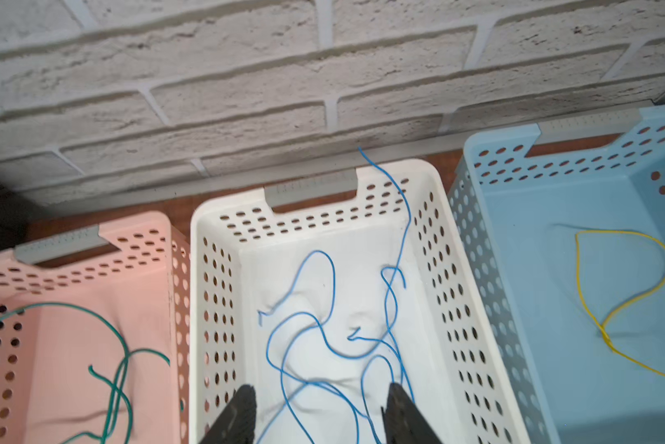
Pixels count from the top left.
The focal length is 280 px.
the pink basket seen at (20, 395) depth (from camera): 26.6 centimetres
the blue basket seen at (617, 438) side relative to gripper (left/right): right
vertical gripper jog to the blue basket seen at (617, 438) in wrist frame: down 14.8 centimetres
